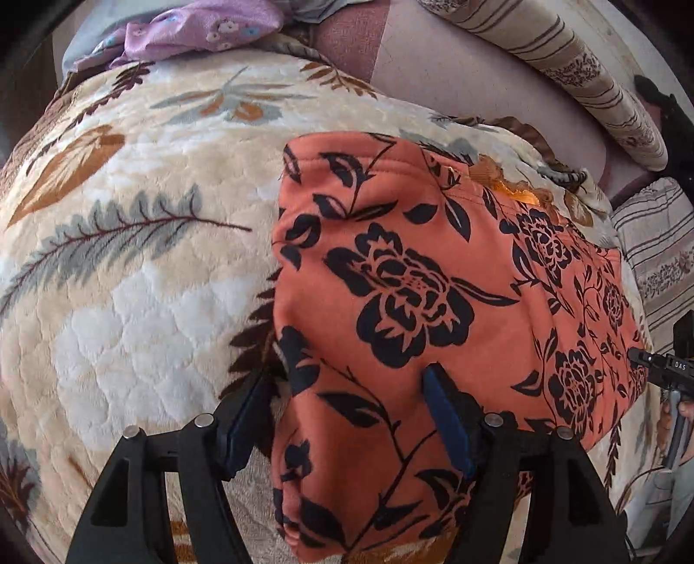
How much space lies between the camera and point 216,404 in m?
0.102

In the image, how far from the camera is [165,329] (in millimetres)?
107

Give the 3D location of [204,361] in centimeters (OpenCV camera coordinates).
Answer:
(-6.5, 2.9, 10.8)

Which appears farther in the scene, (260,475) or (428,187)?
(428,187)

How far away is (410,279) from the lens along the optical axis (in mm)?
130

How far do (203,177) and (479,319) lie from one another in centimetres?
19.3

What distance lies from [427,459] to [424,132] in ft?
1.027

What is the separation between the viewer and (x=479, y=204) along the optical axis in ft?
0.569

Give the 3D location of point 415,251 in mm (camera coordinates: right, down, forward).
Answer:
(38, -25, 140)

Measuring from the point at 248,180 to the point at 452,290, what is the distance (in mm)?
144

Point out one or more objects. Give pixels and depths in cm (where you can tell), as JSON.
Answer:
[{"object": "lilac flowered cloth", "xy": [208, 26]}, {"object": "bed", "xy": [347, 108], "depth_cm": 23.6}, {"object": "cream plush blanket", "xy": [129, 260], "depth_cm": 11.4}]

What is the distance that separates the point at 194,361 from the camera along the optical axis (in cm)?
10.6

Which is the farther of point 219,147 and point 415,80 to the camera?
point 415,80

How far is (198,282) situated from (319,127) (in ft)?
0.580

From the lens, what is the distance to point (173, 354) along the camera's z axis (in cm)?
10.4

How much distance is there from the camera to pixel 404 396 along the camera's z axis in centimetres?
10.7

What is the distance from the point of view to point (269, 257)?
139mm

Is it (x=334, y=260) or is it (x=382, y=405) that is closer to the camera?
(x=382, y=405)
